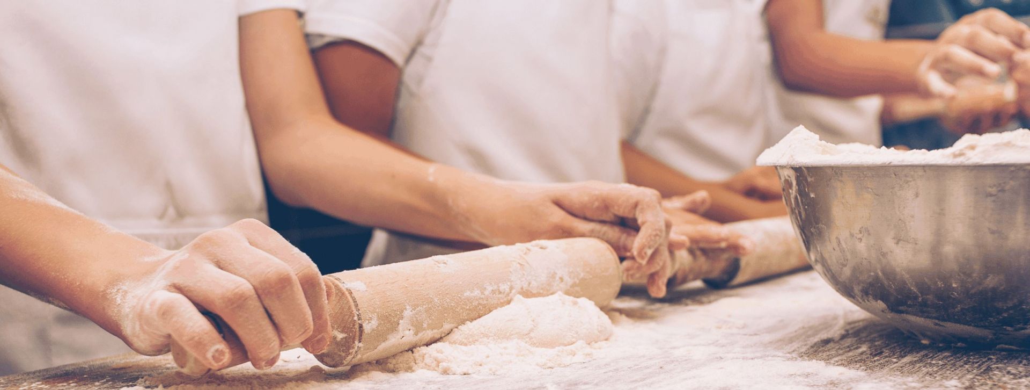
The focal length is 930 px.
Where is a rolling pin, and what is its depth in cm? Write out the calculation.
Location: (441, 297)
Opposite edges: (175, 359), (617, 257)
Size in the image = √((617 − 175)² + (359 − 257)²) = 454 px
Actual size ≈ 34.0 cm
Depth = focal length × actual size ÷ size in the image = 930 × 34.0 ÷ 454 = 69.6 cm
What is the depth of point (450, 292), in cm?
70.3
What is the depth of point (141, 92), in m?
0.880
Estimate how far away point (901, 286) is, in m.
0.648
